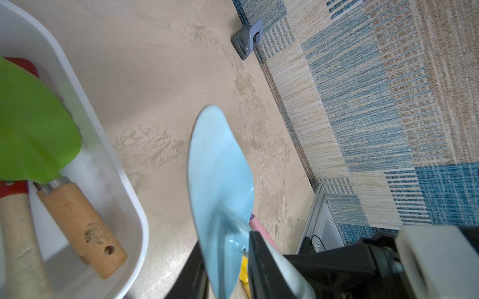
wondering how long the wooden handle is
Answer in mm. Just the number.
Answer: 89
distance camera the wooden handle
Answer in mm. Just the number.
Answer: 137
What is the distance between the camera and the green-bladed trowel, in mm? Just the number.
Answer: 151
